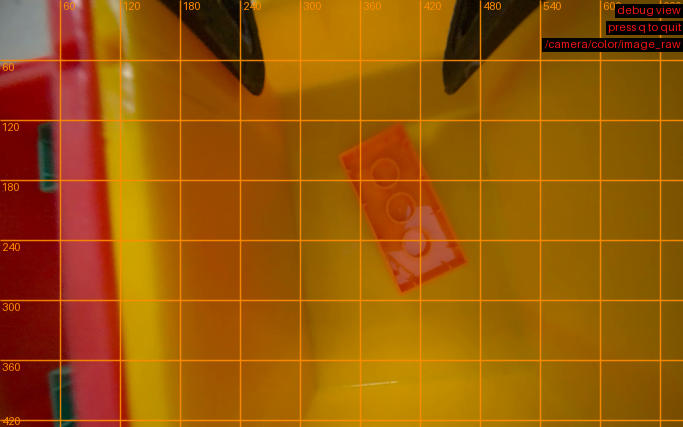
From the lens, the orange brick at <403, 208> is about 5 in away.
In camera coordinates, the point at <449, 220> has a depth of 4 in.
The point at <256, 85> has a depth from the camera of 4 in.
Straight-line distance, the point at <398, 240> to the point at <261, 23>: 4 in.
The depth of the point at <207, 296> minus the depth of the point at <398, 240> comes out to -2 in.
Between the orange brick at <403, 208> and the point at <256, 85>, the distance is 3 in.
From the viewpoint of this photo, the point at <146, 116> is 2 in away.
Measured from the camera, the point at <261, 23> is 4 in away.
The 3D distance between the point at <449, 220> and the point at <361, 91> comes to 3 in.
